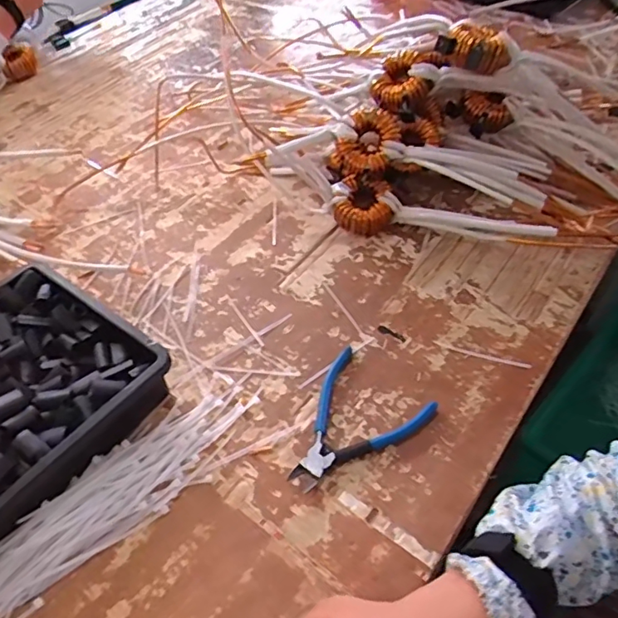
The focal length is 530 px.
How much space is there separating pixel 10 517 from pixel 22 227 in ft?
1.393

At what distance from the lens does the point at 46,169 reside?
827mm

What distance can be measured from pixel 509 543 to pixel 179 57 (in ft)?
3.369

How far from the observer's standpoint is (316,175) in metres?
0.672

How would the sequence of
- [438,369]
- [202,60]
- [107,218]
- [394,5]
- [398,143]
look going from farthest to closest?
1. [394,5]
2. [202,60]
3. [107,218]
4. [398,143]
5. [438,369]

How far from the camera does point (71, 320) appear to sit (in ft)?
1.821

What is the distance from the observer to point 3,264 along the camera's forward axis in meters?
0.694

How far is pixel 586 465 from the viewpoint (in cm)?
39.5

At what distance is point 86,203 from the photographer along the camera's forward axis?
76.9cm

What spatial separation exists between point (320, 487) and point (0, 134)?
33.03 inches

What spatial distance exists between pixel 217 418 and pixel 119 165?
0.470 metres

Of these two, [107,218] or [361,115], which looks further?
[107,218]

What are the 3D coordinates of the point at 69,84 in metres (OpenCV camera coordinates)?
(-0.461, -0.432, 1.015)

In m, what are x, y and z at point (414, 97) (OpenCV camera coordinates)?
(0.133, -0.265, 0.660)

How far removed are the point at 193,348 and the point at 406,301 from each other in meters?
0.243

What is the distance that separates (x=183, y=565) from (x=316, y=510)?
0.117 m

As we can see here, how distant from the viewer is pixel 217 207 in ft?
2.438

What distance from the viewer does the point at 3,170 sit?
2.754ft

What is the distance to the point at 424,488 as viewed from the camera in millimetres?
455

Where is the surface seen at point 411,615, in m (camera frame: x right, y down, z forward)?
(0.065, 0.195, 0.335)

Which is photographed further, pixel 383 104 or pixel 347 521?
pixel 383 104

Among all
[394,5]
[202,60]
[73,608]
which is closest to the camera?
[73,608]

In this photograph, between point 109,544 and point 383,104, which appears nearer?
point 109,544
